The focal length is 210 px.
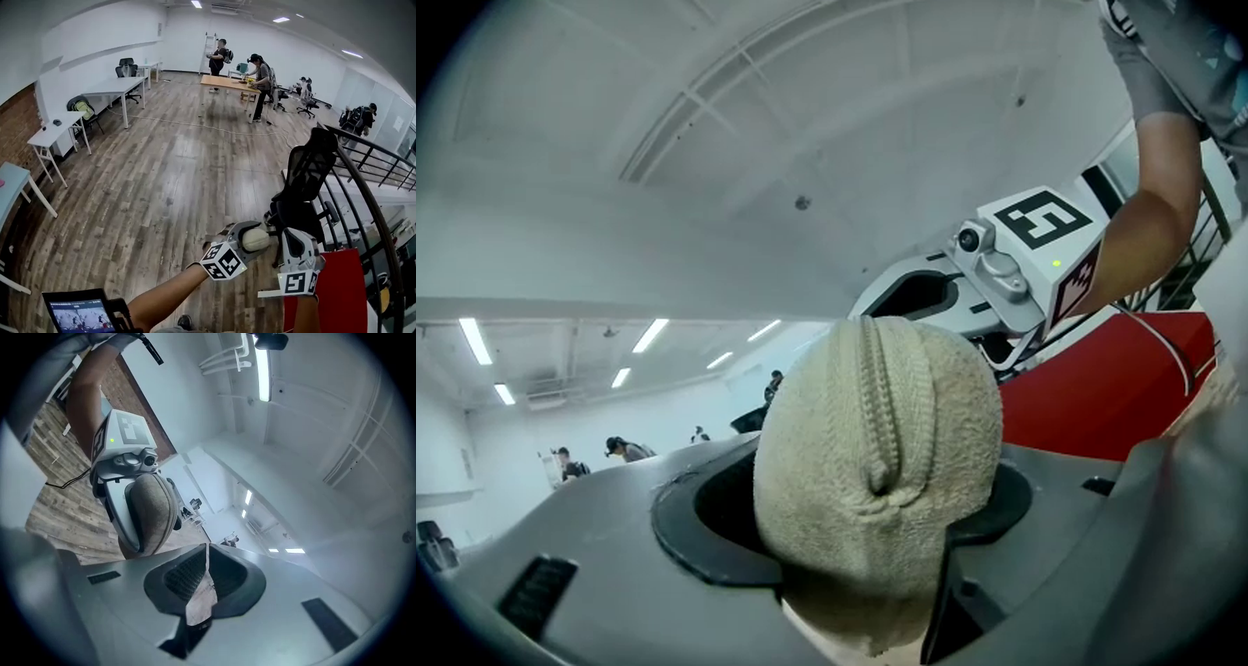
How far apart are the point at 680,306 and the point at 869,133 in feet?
10.107

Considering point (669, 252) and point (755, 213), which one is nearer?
point (669, 252)

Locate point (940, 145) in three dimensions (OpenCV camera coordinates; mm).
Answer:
(1823, -3244, 2604)

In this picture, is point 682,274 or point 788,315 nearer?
point 682,274

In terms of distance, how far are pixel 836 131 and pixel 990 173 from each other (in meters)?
4.109

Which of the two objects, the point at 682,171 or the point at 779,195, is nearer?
the point at 682,171

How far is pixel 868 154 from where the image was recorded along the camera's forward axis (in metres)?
2.484

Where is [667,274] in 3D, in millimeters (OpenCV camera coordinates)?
(-1453, -510, 1573)

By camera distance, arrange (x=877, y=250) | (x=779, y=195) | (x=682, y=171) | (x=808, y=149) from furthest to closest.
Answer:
(x=877, y=250) > (x=779, y=195) > (x=808, y=149) > (x=682, y=171)

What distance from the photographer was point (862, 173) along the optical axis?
282.3 cm

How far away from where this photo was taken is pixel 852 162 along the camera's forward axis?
254.9 cm

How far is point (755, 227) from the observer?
115.37 inches

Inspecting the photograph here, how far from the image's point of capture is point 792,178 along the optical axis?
7.937 ft

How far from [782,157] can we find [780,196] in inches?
23.71

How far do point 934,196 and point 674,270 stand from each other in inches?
197.56

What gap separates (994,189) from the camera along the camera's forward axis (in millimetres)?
3999

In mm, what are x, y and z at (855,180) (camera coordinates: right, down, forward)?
(352, -2458, 2919)

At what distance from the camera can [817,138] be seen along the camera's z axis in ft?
6.481

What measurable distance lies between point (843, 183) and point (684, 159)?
225.4 centimetres

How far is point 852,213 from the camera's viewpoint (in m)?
3.613

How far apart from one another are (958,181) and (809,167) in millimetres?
3497

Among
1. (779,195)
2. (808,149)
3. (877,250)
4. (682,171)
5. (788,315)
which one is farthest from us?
(877,250)

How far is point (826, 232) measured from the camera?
12.352 feet
